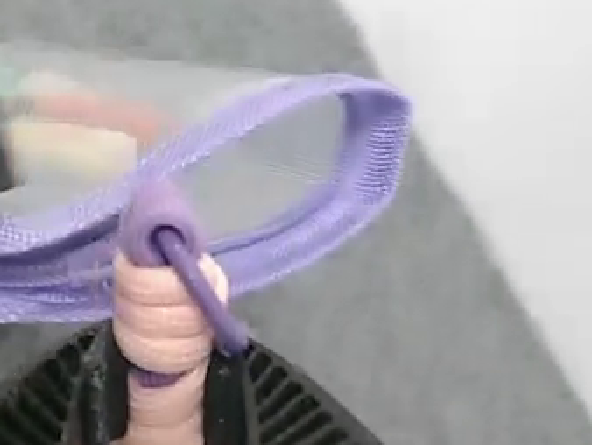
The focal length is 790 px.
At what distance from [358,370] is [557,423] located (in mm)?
189

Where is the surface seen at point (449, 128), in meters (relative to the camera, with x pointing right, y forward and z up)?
(0.104, 0.548, 0.064)

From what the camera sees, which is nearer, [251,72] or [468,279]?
[251,72]

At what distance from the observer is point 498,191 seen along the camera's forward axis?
552mm

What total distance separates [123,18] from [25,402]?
33.3 cm

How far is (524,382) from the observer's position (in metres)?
0.543

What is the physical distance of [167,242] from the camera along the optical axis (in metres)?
0.116

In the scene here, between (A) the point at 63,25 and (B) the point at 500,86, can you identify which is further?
(B) the point at 500,86

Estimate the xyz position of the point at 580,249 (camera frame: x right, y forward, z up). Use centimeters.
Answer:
(18.7, 54.3, -1.8)

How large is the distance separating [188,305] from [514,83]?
0.434 metres

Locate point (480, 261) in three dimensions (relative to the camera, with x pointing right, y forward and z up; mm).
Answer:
(126, 555, -27)

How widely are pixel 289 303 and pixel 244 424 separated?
309mm

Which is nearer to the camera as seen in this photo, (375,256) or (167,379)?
(167,379)

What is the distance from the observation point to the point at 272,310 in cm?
41.1

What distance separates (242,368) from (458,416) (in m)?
0.392

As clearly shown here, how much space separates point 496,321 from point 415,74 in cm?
17.4

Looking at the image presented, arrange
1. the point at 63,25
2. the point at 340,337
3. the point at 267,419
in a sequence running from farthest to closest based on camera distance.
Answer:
the point at 340,337 → the point at 63,25 → the point at 267,419

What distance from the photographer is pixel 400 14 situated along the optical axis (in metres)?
0.527

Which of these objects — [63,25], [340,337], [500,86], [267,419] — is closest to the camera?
[267,419]

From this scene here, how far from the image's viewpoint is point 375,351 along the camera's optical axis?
1.493 ft

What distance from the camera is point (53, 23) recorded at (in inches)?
14.70

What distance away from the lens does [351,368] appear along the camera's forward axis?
1.433 feet

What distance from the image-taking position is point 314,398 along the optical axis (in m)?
0.111
